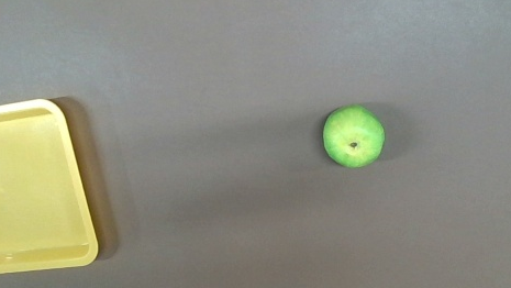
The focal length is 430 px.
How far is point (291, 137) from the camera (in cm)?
59.4
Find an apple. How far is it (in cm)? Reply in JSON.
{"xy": [353, 133], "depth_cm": 51.5}
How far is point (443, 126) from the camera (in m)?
0.56
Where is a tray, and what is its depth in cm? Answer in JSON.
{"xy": [14, 213], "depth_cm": 68.5}
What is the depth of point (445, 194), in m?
0.58
